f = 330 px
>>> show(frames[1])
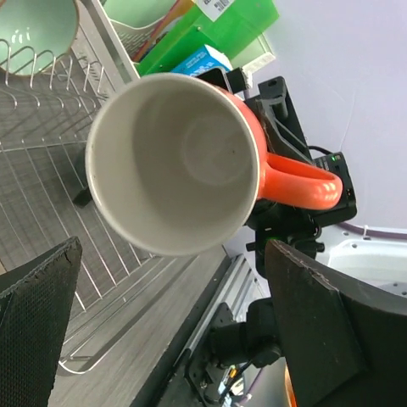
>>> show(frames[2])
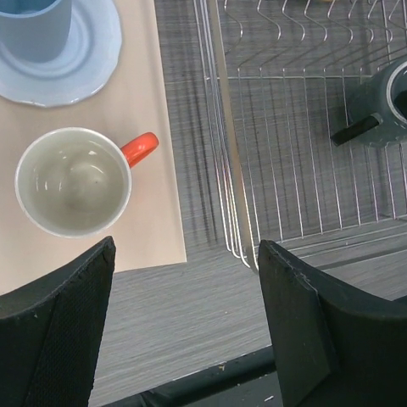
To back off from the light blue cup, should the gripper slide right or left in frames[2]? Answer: right
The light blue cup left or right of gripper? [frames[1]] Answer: left
